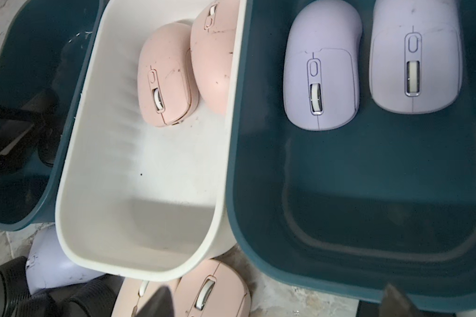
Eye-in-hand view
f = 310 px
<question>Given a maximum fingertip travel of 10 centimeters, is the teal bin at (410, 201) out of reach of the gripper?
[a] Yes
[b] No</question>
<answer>a</answer>
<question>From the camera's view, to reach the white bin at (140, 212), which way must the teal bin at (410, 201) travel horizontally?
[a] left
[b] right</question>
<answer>a</answer>
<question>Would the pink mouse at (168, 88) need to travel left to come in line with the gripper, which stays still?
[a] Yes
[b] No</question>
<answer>b</answer>
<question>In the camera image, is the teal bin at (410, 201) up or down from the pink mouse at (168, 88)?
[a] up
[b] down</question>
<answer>b</answer>
